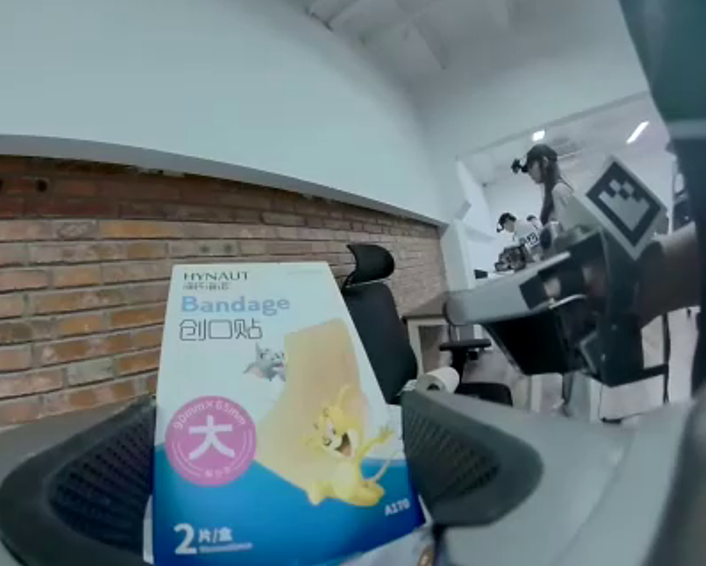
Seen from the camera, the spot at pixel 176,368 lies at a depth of 76mm.
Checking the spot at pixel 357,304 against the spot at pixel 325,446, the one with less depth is the spot at pixel 325,446.
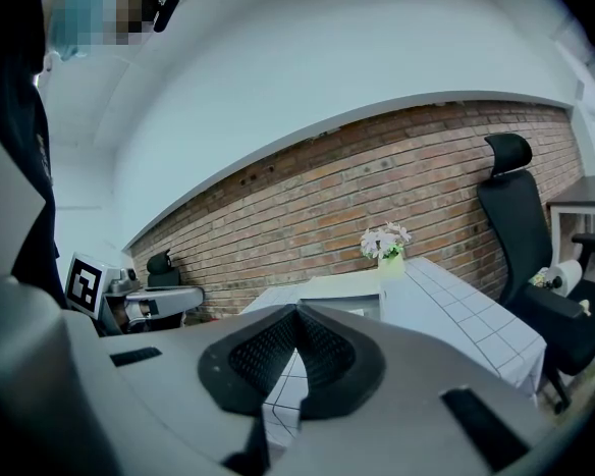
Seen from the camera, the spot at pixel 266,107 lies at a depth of 594mm.
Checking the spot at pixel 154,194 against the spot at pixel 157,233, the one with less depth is the spot at pixel 154,194.
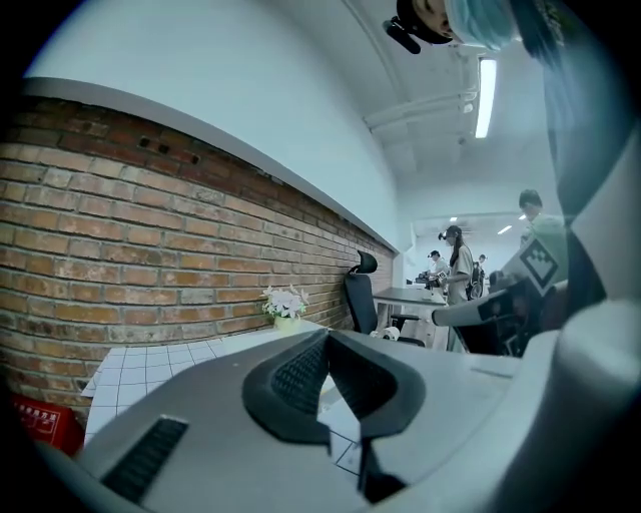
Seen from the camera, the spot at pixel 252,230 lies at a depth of 599mm.
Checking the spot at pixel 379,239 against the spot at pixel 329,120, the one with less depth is the spot at pixel 329,120.
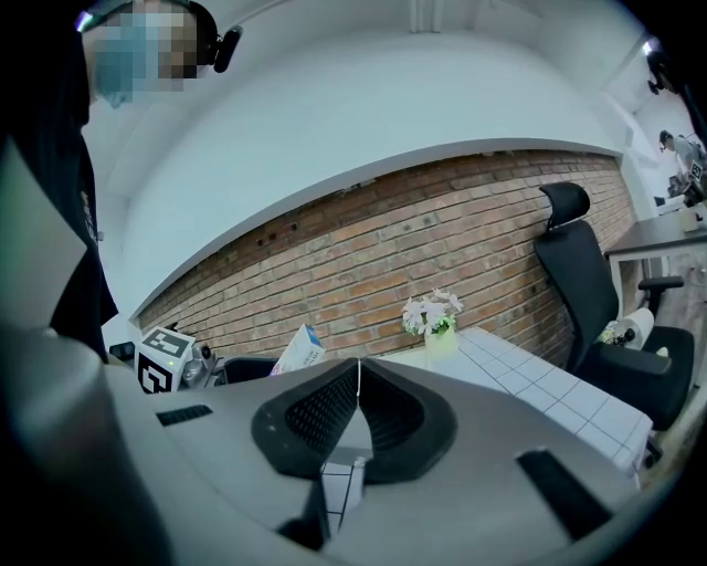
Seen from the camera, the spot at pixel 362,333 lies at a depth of 646mm.
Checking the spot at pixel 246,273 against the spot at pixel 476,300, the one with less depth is the spot at pixel 476,300.
